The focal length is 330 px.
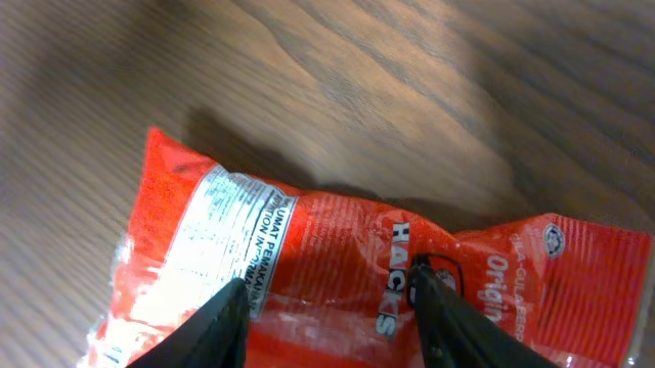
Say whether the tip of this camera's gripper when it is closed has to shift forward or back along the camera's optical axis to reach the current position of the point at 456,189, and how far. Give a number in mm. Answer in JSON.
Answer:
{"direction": "forward", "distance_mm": 23}

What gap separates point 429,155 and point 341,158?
0.104 ft

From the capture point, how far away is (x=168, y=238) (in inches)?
4.01

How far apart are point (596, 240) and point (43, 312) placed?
198mm

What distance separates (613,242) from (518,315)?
0.036 metres

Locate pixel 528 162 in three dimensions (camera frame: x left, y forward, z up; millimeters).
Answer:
(-71, 115, 7)

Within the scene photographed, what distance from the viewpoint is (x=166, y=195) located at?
0.350 feet

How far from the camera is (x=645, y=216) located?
10.9 cm

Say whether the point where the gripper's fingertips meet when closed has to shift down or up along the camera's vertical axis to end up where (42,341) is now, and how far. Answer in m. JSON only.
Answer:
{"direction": "down", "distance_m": 0.029}

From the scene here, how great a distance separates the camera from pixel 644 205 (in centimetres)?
10.9

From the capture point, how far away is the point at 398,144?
0.121 meters

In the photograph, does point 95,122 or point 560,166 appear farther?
point 95,122

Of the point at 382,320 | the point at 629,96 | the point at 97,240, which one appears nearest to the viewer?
the point at 382,320

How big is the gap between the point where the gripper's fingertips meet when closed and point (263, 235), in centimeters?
2.6

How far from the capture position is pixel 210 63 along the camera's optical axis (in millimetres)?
134

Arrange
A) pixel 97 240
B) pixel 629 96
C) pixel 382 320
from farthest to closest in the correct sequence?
pixel 97 240 → pixel 629 96 → pixel 382 320

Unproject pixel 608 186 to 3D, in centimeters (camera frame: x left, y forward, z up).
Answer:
(-9.6, 11.1, -0.1)

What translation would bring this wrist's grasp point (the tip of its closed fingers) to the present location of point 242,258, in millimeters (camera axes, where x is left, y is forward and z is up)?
(24, 2, 13)

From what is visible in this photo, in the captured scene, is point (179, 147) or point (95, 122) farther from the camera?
point (95, 122)

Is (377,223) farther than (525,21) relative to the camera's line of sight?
No

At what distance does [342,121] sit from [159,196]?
0.225 ft

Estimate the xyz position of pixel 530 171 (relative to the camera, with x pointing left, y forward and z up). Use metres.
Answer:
(-0.072, 0.115, 0.004)

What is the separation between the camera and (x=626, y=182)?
0.362 feet

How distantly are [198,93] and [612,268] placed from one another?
0.491 ft

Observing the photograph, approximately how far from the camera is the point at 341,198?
0.104 meters

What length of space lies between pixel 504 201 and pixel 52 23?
0.202 meters

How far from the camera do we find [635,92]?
0.113 m
